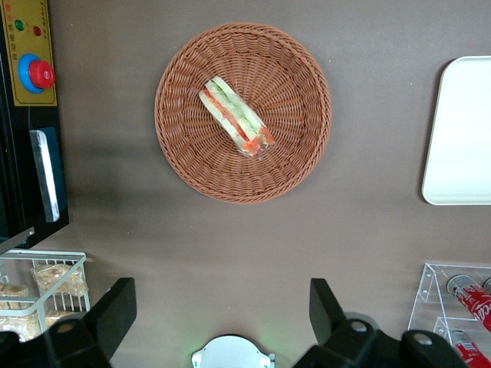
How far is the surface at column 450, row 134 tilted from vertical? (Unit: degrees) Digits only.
88

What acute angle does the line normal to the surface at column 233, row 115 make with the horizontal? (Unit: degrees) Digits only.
46

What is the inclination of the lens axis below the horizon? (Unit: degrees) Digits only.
73

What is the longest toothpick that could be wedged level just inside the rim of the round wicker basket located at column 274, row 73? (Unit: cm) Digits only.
27.6

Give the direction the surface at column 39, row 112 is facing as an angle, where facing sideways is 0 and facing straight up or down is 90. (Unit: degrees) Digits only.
2

